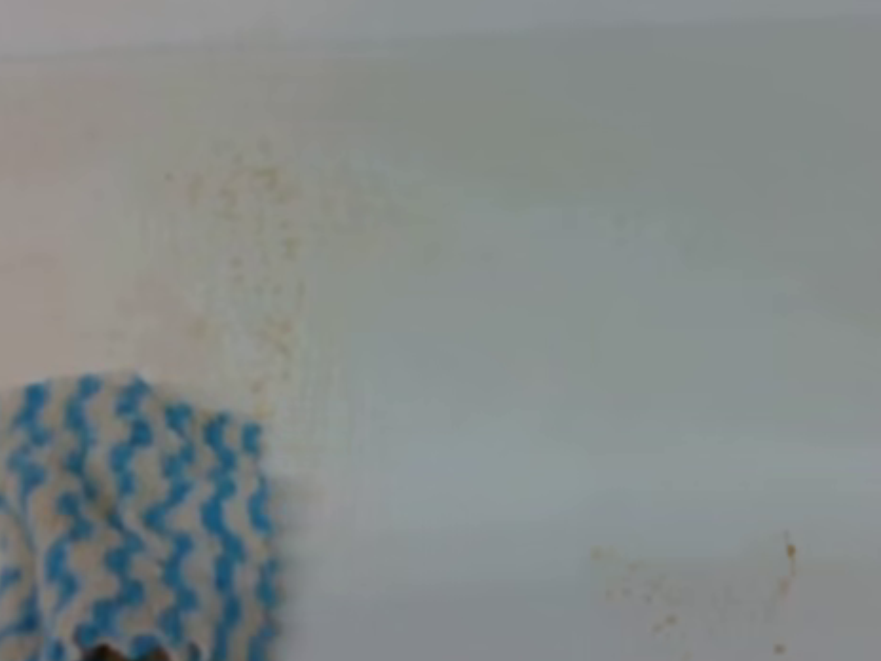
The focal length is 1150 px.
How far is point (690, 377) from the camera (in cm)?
37.4
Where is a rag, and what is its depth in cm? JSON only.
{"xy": [118, 534], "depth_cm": 29.2}
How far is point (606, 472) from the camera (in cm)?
34.3
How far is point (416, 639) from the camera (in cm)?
29.8
